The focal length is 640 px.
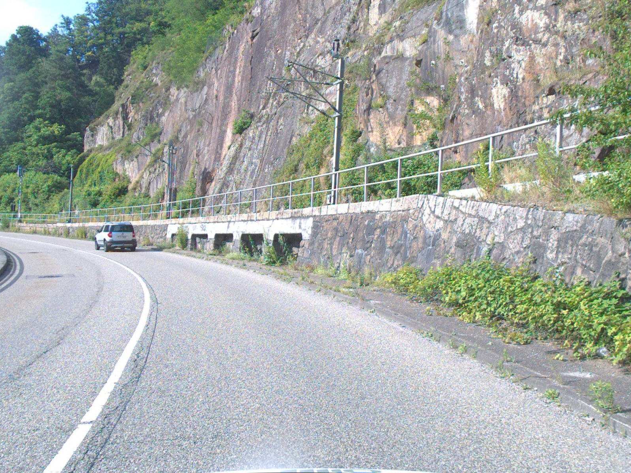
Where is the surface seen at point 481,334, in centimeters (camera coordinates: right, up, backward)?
(236, -133, -914)

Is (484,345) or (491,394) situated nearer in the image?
(491,394)

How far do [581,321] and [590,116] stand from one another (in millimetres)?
2431

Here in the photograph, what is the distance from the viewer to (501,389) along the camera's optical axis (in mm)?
6341

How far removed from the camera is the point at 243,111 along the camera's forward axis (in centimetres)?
5652

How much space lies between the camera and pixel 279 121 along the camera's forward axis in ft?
159

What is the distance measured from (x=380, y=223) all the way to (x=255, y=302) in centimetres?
490

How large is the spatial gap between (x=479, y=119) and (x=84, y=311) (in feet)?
54.6

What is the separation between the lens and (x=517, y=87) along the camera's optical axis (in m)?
22.3

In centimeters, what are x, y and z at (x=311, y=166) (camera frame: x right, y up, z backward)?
(-27, 420, -4028)

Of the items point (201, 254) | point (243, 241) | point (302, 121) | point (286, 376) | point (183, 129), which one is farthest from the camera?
point (183, 129)

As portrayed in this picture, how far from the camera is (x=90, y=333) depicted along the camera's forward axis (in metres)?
10.1

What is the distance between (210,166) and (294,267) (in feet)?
125

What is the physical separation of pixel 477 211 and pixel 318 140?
97.2ft

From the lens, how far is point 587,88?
7.05 metres

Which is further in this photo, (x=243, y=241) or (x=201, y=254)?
(x=201, y=254)

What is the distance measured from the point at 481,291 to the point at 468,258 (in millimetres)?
1682

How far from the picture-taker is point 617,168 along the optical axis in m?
7.49

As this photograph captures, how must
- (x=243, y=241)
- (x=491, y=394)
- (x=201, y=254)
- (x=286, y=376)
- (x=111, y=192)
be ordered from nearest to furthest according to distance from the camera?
(x=491, y=394) < (x=286, y=376) < (x=243, y=241) < (x=201, y=254) < (x=111, y=192)

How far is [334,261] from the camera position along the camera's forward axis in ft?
63.7

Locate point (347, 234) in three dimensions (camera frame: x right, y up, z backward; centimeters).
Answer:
(96, 7, -1920)

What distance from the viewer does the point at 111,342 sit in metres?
9.17

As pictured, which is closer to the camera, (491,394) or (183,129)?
(491,394)
